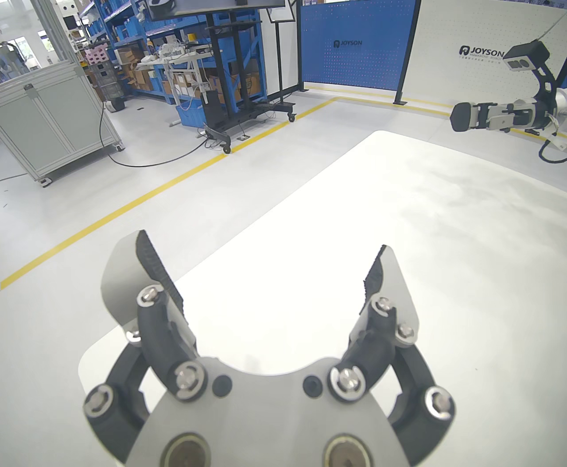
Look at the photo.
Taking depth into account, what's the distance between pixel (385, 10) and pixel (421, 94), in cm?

100.6 cm

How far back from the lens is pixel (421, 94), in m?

2.397 m

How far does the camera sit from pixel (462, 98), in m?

2.147 m

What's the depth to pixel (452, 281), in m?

0.346 m

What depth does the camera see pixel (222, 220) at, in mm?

1408 mm

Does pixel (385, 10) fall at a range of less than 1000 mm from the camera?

nope

